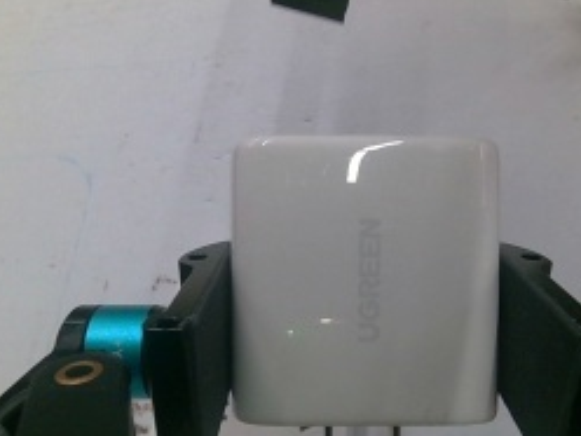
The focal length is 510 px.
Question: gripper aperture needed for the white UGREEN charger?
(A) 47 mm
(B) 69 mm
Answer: (A) 47 mm

